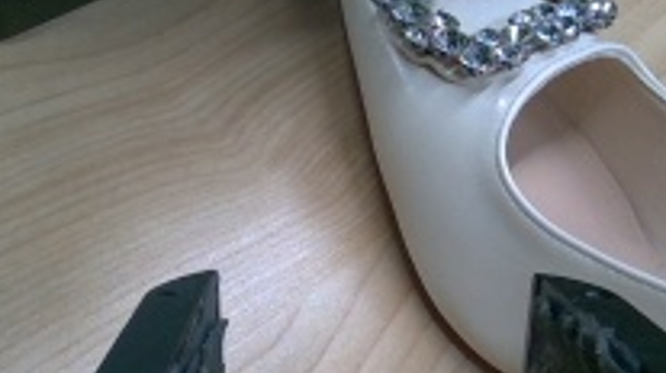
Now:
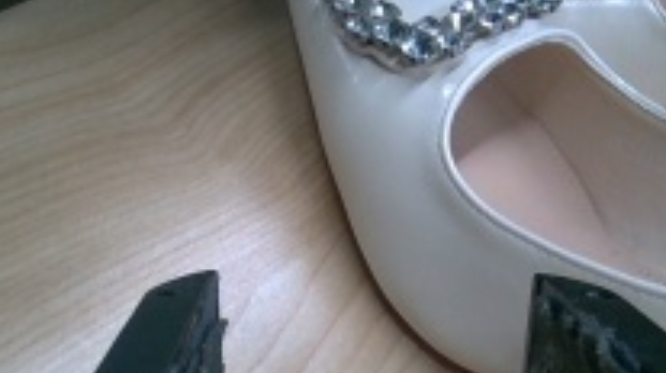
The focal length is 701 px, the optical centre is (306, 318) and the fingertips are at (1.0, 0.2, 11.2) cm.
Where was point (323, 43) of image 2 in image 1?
[378, 52]
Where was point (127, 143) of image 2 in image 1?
[179, 149]
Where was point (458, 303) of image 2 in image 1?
[508, 312]
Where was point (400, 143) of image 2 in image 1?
[455, 152]
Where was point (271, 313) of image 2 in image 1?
[322, 321]
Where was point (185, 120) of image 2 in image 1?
[235, 127]
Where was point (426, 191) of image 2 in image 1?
[480, 200]
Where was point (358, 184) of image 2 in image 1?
[410, 193]
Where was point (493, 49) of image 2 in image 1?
[550, 62]
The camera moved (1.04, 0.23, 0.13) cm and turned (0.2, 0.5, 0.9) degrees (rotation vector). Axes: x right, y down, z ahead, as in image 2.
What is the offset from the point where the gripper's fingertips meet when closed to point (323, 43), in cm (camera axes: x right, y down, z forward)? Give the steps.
Match in image 1: (378, 52)
Lens distortion: small
With the camera's turn undone = (378, 52) rotated by (-0.2, -0.5, -0.9) degrees = (368, 54)
Parallax in x = 368 - 323 = 45 px
Pixels from centre = 368 - 306 = 62 px
Depth = (focal length · move right - pixels from centre · move ahead) / parallax = (701 · 1.04 - 62 · 0.13) / 45 = (729.04 - 8.06) / 45 = 720.98 / 45 = 16.0 cm
Right of the camera = (x - centre x) · depth / focal length = (323 - 306) · 16.0 / 701 = 0.4 cm
Down from the camera = (y - centre y) · depth / focal length = (43 - 318) · 16.0 / 701 = -6.3 cm
From the fingertips = (right, down, depth) - fingertips = (0.4, -6.3, 16.0) - (1.0, 0.2, 11.2) = (-0.6, -6.5, 4.8) cm
Between the fingers? no
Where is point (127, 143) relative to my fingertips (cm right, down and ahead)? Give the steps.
Match in image 1: (179, 149)
Lens distortion: small
With the camera's turn undone = (179, 149) rotated by (-0.2, -0.5, -0.9) degrees = (170, 153)
Parallax in x = 170 - 127 = 43 px
Pixels from centre = 170 - 306 = -136 px
Depth = (focal length · move right - pixels from centre · move ahead) / parallax = (701 · 1.04 - (-136) · 0.13) / 43 = (729.04 - (-17.68)) / 43 = 746.72 / 43 = 17.4 cm
Right of the camera = (x - centre x) · depth / focal length = (127 - 306) · 17.4 / 701 = -4.4 cm
Down from the camera = (y - centre y) · depth / focal length = (143 - 318) · 17.4 / 701 = -4.3 cm
From the fingertips = (right, down, depth) - fingertips = (-4.4, -4.3, 17.4) - (1.0, 0.2, 11.2) = (-5.4, -4.5, 6.2) cm
Between the fingers? no
